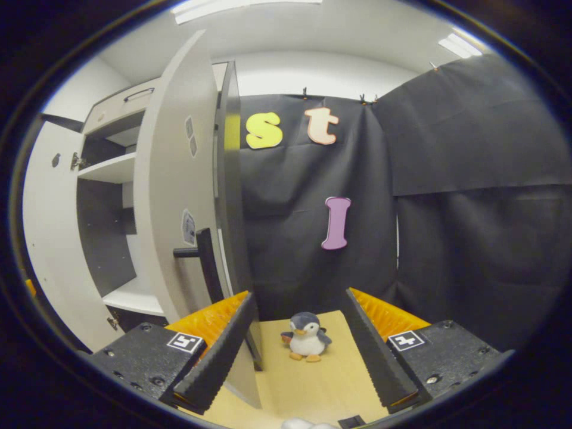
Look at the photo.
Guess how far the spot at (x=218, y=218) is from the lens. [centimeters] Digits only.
35.4

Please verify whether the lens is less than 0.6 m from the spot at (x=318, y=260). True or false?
false

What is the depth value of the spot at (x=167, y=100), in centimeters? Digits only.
12.1

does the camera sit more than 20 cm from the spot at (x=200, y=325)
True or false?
false

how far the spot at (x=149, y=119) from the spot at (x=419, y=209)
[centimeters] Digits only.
101.6

